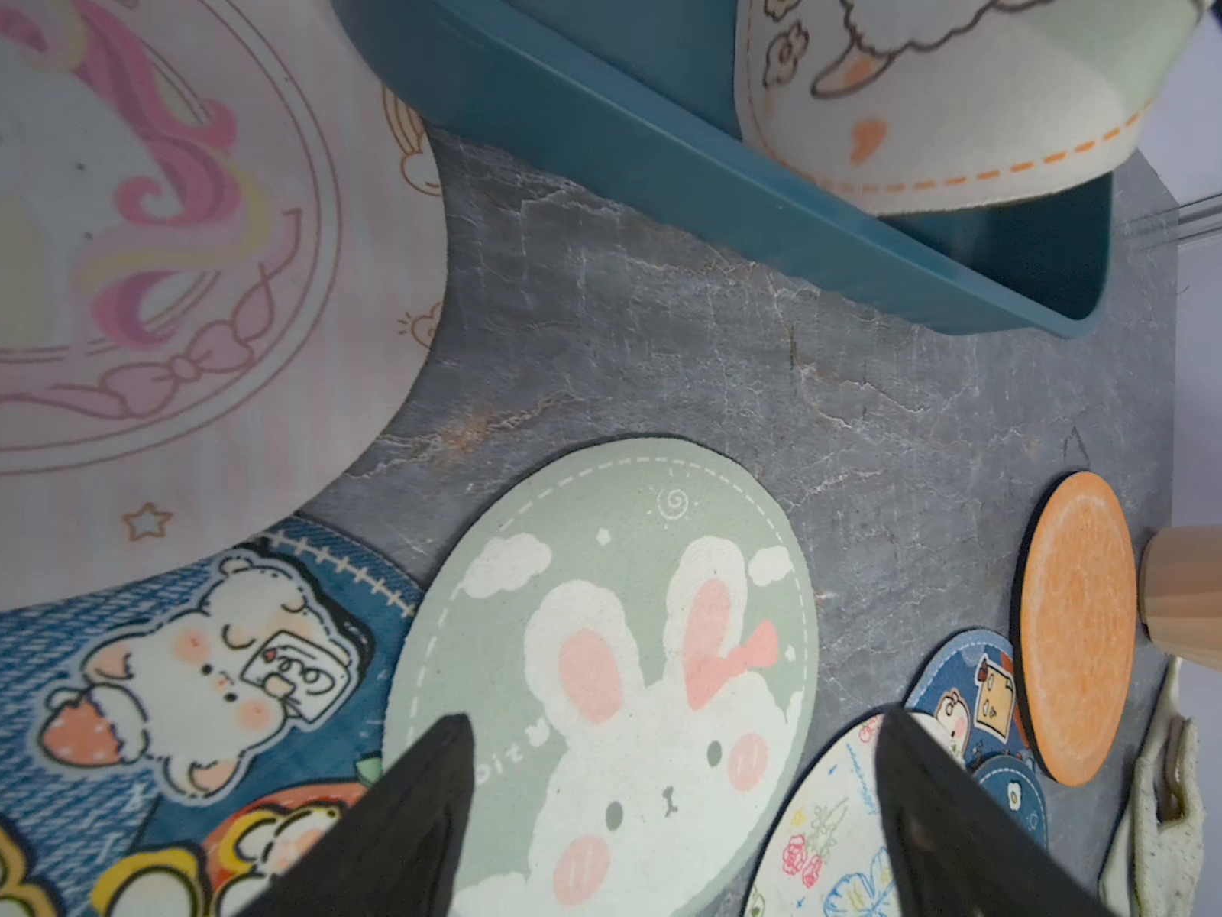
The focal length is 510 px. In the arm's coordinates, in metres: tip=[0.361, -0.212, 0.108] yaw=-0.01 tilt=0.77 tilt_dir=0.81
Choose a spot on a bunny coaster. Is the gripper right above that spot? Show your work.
Bunny coaster: at (617, 628)
Spot straight below the gripper: (511, 633)
Error right in the picture ~ 0.039 m
Error up in the picture ~ -0.004 m
Picture right, in the arm's axes = (cos(yaw), sin(yaw)) = (cos(-0.01), sin(-0.01)) = (1.000, -0.010)
Picture up, in the arm's axes = (-sin(yaw), cos(yaw)) = (0.010, 1.000)
Move = error right * picture right + error up * picture up = 0.039 * (1.000, -0.010) + (-0.004) * (0.010, 1.000) = (0.039, -0.004) m
Target = tip + move = (0.361, -0.212) + (0.039, -0.004) = (0.400, -0.216) m
Length of the move = sqrt(0.039**2 + (-0.004)**2) = 0.039 m
Lined up (within 0.02 m)? 0.039 >= 0.02, so no
